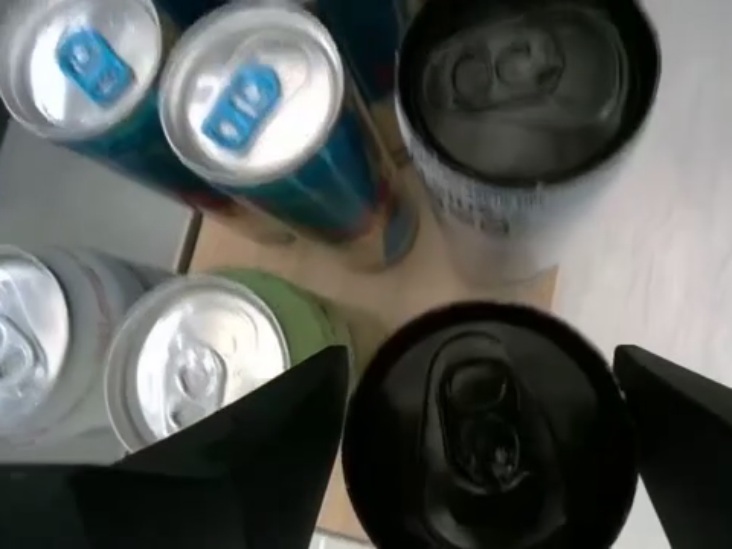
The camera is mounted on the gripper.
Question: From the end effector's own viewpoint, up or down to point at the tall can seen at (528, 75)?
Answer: up

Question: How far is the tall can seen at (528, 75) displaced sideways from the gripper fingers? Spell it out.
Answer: one centimetre to the right

